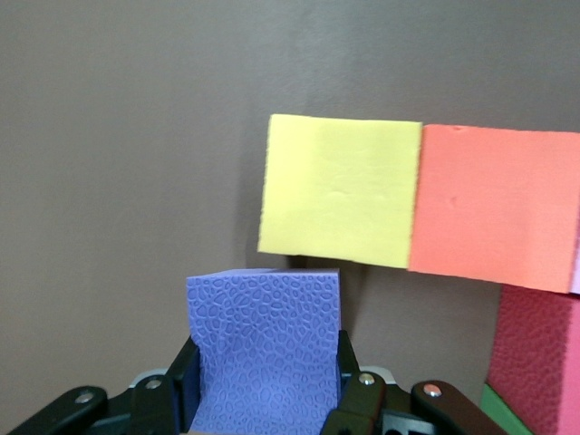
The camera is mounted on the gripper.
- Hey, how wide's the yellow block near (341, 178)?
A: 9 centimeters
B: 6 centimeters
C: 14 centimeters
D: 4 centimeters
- B
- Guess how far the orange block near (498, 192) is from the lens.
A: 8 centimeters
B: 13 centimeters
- B
